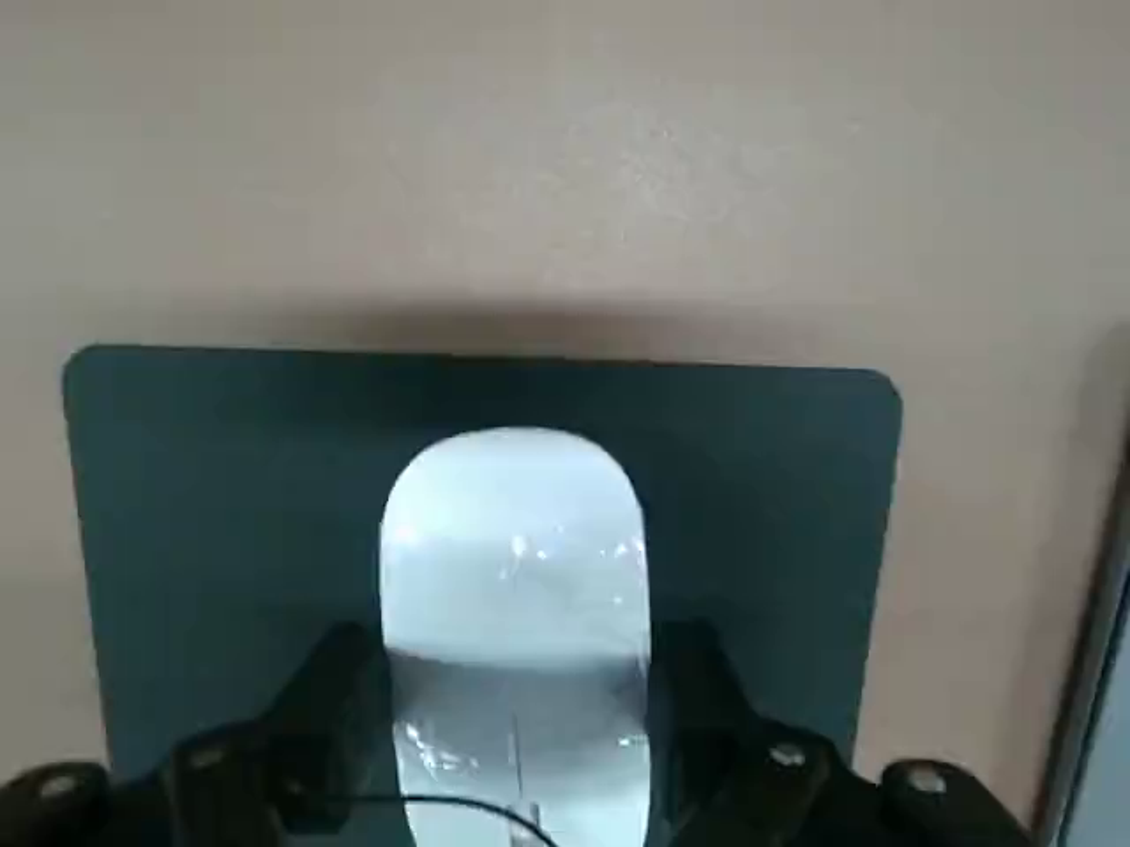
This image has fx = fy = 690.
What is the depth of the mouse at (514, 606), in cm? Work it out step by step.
Actual size ≈ 8.0 cm
Edges: (514, 427), (514, 810)
Apparent size = 810 - 427 = 383 px
Distance = focal length × actual size / apparent size = 690 × 8.0 / 383 = 14.4 cm
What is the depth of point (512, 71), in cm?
15.7
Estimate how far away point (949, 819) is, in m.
0.08
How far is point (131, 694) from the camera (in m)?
0.19
